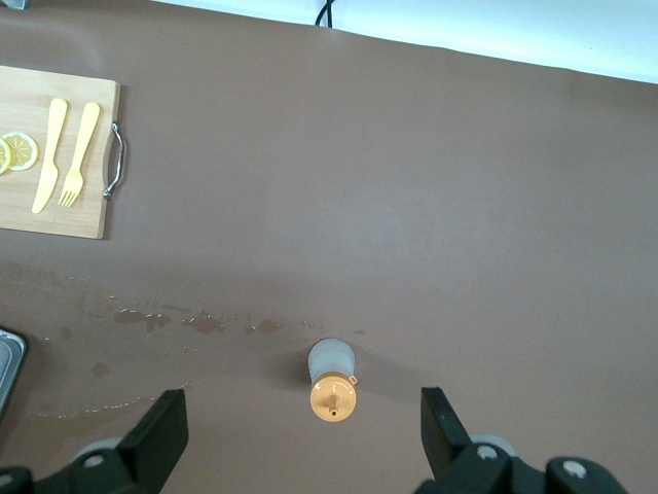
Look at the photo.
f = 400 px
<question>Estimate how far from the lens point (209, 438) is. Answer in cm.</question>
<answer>Roughly 61.2 centimeters.</answer>
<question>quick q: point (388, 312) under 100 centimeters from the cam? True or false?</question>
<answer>true</answer>
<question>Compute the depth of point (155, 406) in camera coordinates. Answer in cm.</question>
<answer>13.6 centimeters from the camera.</answer>
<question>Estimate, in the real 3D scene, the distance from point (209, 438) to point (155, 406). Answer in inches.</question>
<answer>It's about 21.6 inches.</answer>
